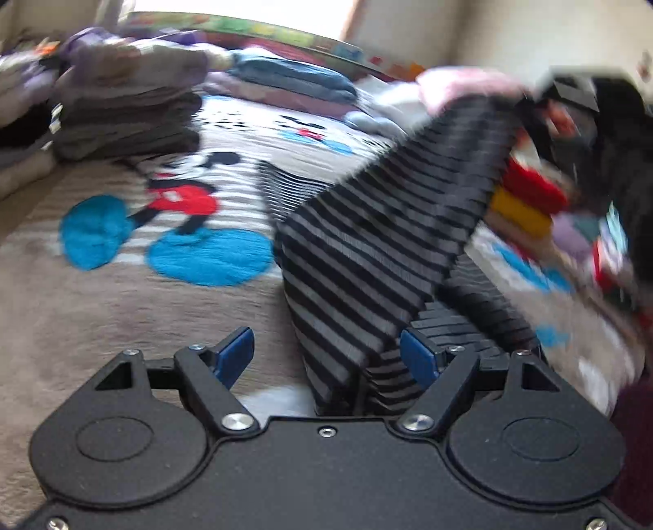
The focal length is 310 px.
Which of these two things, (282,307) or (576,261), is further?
(576,261)

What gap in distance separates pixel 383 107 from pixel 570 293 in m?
1.153

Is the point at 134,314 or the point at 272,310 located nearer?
the point at 134,314

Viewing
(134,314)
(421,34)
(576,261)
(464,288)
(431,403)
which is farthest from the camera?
(421,34)

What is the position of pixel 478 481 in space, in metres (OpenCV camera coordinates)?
(0.028, 0.041, 0.040)

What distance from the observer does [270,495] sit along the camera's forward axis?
0.041 meters

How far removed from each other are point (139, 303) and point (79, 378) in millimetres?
70

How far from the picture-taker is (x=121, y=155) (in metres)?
0.356

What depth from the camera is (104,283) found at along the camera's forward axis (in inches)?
6.94

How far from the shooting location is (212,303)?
201 millimetres

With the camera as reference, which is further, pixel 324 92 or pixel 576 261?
pixel 324 92

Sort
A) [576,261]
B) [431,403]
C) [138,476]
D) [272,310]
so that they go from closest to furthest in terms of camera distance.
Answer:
[138,476], [431,403], [272,310], [576,261]

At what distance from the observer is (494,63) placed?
133.9 centimetres

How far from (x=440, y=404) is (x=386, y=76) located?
6.487ft

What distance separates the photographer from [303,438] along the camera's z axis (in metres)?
0.056

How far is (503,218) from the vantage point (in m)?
0.556

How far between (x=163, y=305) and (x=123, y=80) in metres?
0.318

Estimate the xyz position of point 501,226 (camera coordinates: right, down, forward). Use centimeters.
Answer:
(36.4, -7.6, 56.2)

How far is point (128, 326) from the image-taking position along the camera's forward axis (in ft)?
0.523

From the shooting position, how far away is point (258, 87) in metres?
1.069

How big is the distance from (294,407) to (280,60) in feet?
4.358

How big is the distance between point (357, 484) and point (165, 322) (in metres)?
0.170

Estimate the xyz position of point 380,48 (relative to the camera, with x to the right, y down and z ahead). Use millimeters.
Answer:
(321, -1320, 1518)
